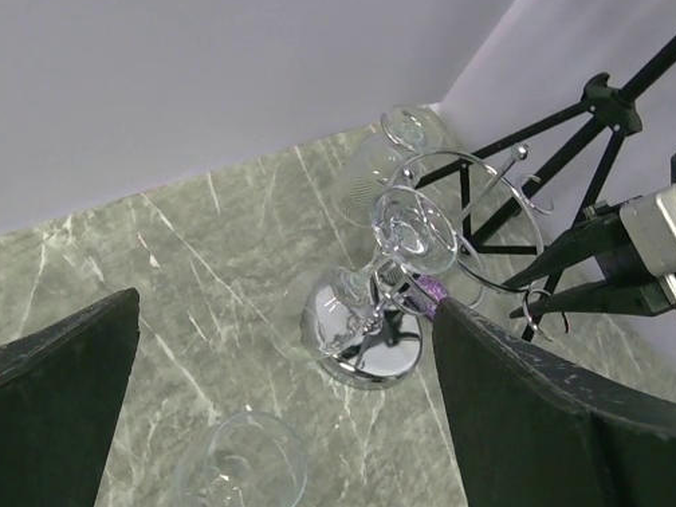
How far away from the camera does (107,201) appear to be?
57.8 centimetres

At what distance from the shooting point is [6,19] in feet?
1.158

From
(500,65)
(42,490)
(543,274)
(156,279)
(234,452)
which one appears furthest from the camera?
(500,65)

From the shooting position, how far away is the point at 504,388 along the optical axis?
0.096 m

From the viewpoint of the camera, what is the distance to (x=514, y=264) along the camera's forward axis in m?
0.809

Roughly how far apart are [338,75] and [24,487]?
67.0 centimetres

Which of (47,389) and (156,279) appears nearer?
(47,389)

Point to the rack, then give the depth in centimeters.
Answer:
(384,345), 60.4 centimeters

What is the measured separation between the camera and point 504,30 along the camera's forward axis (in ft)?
2.817

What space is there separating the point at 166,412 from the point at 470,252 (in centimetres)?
47.5

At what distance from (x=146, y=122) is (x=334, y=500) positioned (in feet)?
1.374

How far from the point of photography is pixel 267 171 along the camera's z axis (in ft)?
2.316

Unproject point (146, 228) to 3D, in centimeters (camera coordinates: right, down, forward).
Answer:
(-21.6, -2.8, 58.0)

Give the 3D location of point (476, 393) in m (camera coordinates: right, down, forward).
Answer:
(0.029, 0.029, 0.111)

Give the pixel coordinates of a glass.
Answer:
[236,478]

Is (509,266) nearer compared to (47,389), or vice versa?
(47,389)

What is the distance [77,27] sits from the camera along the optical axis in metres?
0.394

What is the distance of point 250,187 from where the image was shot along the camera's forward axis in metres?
0.678
